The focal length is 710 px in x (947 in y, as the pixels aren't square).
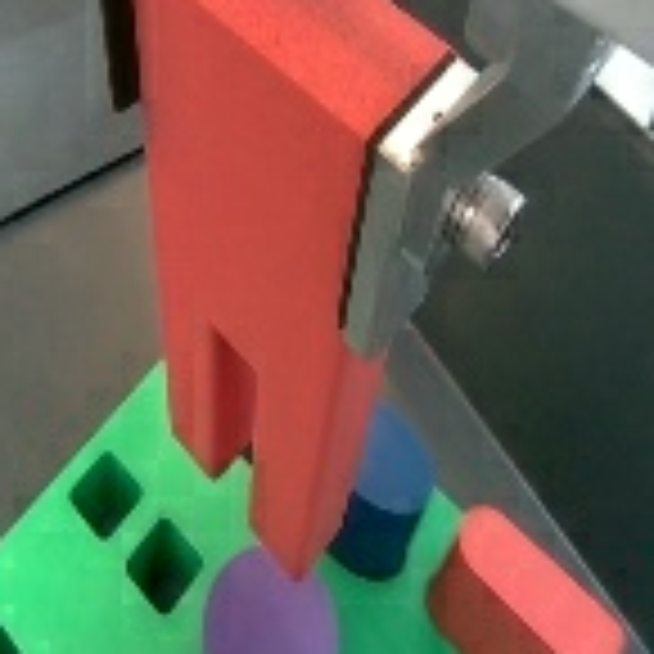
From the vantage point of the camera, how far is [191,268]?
17.5 cm

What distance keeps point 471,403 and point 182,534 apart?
0.196 metres

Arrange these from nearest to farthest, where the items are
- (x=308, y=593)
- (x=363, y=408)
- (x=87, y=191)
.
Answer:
(x=363, y=408), (x=308, y=593), (x=87, y=191)

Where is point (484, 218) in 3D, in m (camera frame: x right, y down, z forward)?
(0.025, -0.013, 0.117)

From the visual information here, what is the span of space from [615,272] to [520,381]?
0.073m

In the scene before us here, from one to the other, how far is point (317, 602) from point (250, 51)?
0.185m

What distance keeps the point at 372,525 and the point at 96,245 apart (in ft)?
0.828

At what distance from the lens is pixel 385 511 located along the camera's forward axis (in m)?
0.289

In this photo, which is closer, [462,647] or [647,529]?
[462,647]

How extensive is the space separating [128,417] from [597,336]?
0.775 ft

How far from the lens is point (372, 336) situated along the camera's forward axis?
13.5 centimetres

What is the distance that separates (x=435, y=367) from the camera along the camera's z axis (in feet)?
1.475

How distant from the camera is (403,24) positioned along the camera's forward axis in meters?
0.123

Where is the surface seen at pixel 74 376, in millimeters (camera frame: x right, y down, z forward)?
(-151, 23, 405)

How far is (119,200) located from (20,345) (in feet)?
0.354

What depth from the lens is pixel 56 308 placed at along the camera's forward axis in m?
0.425

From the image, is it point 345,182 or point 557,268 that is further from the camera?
point 557,268

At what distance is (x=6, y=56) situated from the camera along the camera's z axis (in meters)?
0.442

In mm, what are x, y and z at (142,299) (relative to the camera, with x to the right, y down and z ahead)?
(-118, -13, 439)

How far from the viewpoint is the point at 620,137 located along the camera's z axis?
347 millimetres

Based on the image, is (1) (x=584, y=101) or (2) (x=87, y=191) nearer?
(1) (x=584, y=101)

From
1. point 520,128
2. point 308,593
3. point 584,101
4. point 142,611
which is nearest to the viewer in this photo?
point 520,128

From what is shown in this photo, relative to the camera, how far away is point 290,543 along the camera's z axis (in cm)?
21.7
